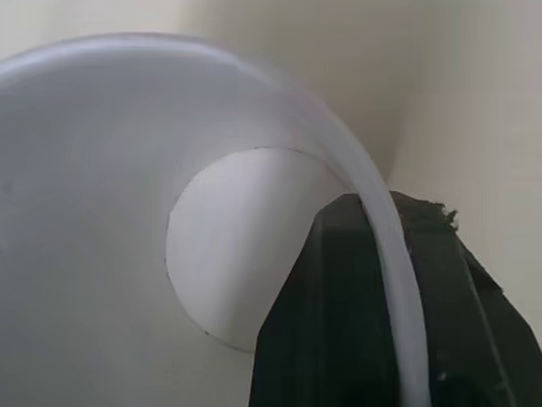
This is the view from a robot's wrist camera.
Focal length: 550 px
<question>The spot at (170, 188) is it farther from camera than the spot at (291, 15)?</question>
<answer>No.</answer>
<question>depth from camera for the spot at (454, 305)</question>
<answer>0.061 m.</answer>
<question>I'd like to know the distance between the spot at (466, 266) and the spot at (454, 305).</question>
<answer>0.007 m.</answer>
